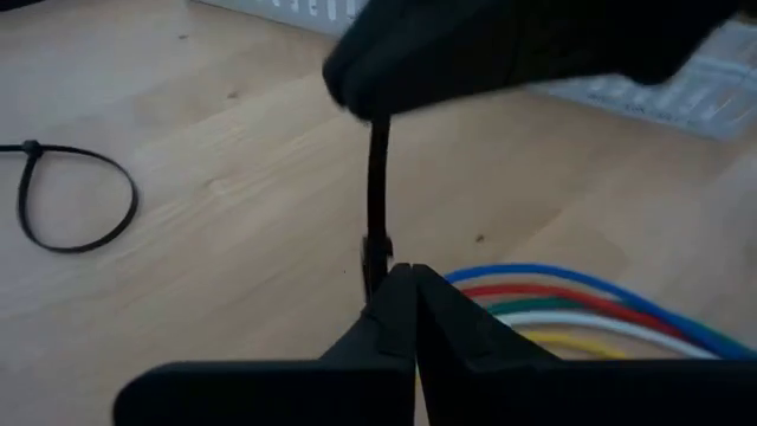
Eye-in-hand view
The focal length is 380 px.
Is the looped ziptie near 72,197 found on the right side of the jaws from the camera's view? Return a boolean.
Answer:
false
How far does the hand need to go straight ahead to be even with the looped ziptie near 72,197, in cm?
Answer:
8.9 centimetres
